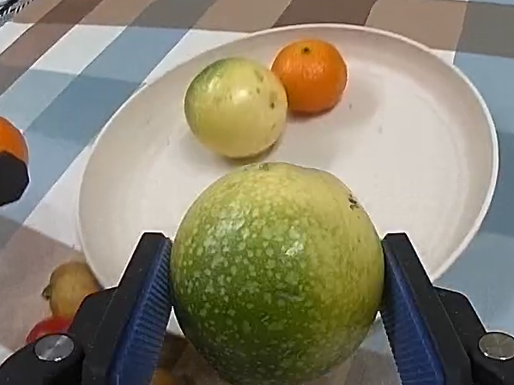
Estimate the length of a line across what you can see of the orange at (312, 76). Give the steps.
Real size ~ 4.2 cm
Opposite edges: (297, 42), (328, 110)
Size in pixels = sqrt((328 - 297)**2 + (110 - 42)**2) = 75 px
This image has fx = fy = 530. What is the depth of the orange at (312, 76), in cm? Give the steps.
Distance = focal length * real size / size in pixels = 530 * 4.2 / 75 = 29.7 cm
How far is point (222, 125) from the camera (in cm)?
26.5
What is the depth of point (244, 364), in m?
0.104
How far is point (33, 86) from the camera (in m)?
0.419
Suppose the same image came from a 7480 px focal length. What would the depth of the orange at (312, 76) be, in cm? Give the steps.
Distance = focal length * real size / size in pixels = 7480 * 4.2 / 75 = 418.9 cm
